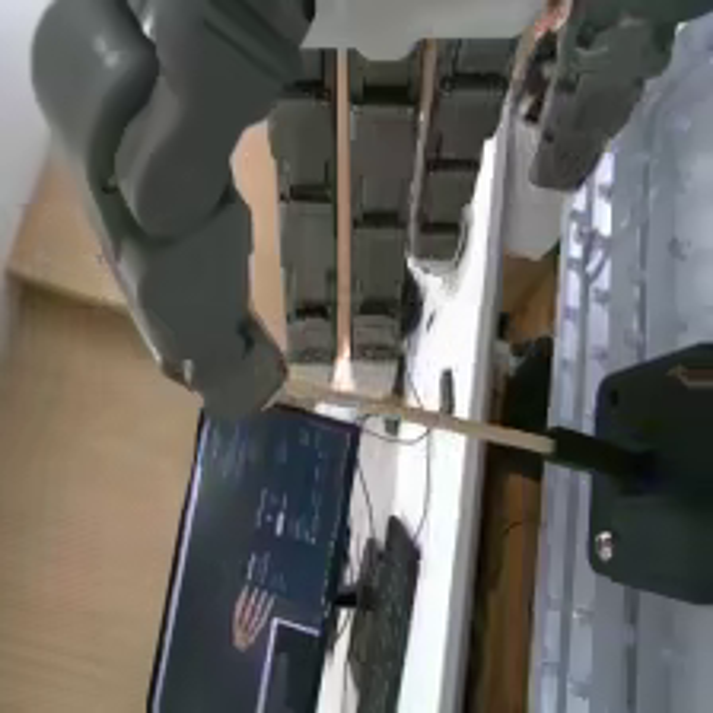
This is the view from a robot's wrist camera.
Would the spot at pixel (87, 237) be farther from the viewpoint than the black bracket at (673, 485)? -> Yes
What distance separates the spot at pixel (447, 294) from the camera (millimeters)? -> 743 mm
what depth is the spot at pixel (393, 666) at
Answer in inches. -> 25.0 in
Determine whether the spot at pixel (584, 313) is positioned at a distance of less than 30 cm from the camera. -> Yes
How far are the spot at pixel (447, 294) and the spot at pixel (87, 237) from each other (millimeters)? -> 2367 mm
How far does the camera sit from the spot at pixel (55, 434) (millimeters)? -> 2382 mm
